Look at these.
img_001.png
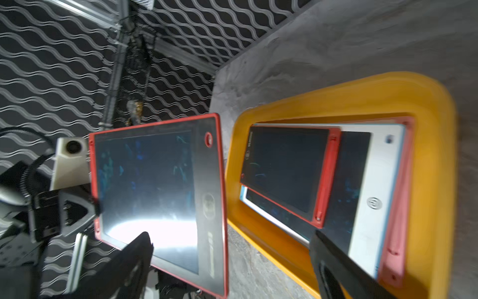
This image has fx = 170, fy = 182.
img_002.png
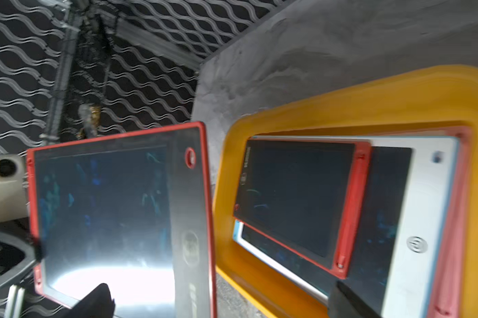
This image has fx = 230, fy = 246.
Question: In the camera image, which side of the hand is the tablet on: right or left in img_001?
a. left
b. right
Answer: a

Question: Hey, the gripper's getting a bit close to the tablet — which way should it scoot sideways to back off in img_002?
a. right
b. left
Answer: a

